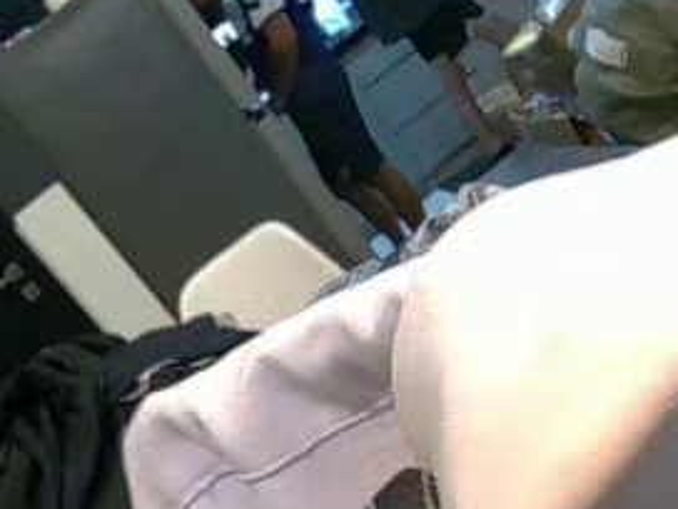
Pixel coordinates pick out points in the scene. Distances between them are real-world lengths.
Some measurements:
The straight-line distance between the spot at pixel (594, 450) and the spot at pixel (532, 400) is 7 mm.
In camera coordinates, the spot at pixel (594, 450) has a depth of 68 mm.
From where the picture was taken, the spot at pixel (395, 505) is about 88 mm away.
